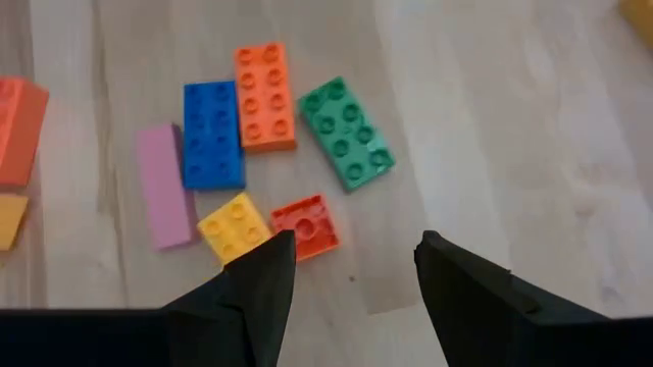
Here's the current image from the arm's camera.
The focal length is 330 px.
Question: Do you know how wide the blue block seen at (214, 159) is?
A: 4.9 centimetres B: 3.2 centimetres
Answer: B

Question: Any idea how wide the green block seen at (352, 142) is?
A: 3.3 centimetres B: 2.3 centimetres
Answer: A

Question: How long do you think the blue block seen at (214, 159) is?
A: 6.4 centimetres B: 11.9 centimetres C: 3.4 centimetres
Answer: A

Question: how far away is the green block seen at (352, 142) from the camera in this shot
A: 9.6 centimetres B: 19.4 centimetres
Answer: B

Question: Give me the range from the camera to the orange square block seen at (304, 217).
A: 8.9 centimetres B: 26.4 centimetres C: 12.8 centimetres D: 18.4 centimetres
Answer: D

Question: How much distance separates the camera from the blue block seen at (214, 159)?
A: 95.2 centimetres B: 55.8 centimetres C: 32.8 centimetres D: 19.2 centimetres
Answer: D

